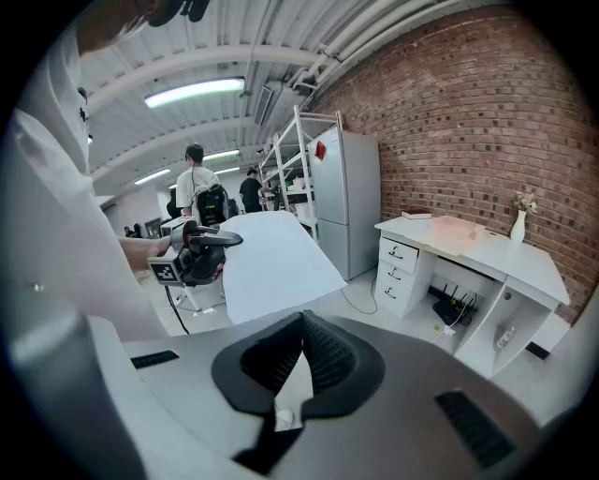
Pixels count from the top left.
The estimated distance from the point at <341, 232> to the sheet near <272, 259> is 1.26 m.
The estimated depth of the sheet near <272, 259> from the camera is 0.27 m.
Judging by eye, the point at <328, 175> is 1.33 m from the camera.
In terms of distance to the camera, between the point at <225, 132> and the point at <379, 137> the larger belongs to the point at <225, 132>.
